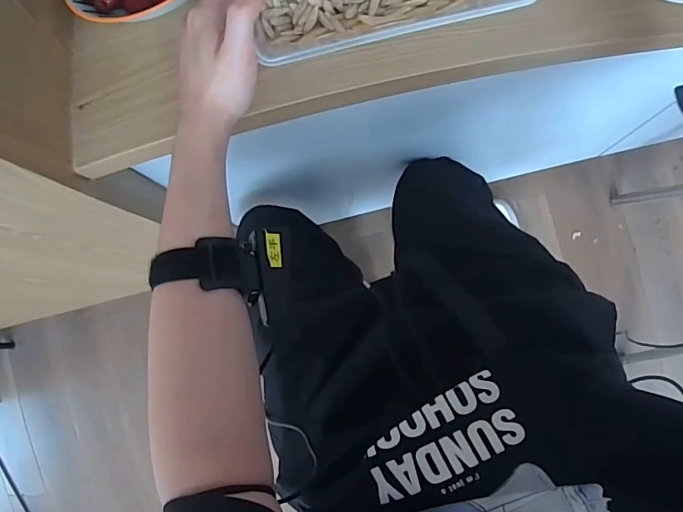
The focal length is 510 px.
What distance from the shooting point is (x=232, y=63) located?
32.0cm

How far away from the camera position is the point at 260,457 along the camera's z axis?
0.315 meters

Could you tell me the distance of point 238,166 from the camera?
0.748 m

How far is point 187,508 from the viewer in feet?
0.927

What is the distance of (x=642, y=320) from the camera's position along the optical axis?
115.2 centimetres

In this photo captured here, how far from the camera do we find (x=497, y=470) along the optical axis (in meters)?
0.338

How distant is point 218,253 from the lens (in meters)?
0.338

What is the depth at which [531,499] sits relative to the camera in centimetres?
27.6

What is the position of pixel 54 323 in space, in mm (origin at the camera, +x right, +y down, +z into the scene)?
(-839, 204, 1309)

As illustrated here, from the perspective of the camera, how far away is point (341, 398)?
43.8 centimetres
